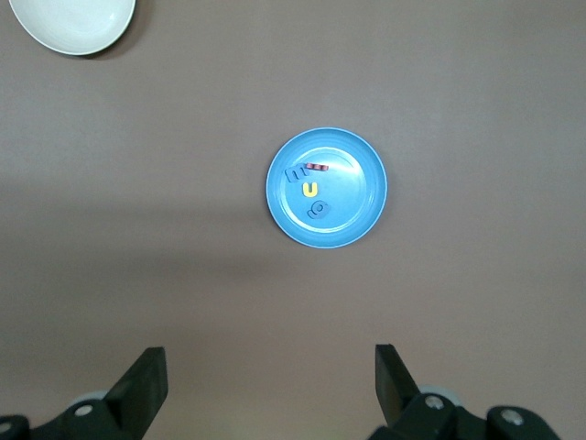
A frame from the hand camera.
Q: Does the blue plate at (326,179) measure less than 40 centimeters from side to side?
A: yes
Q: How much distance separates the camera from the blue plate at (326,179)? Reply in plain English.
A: Looks like 59.4 centimeters.
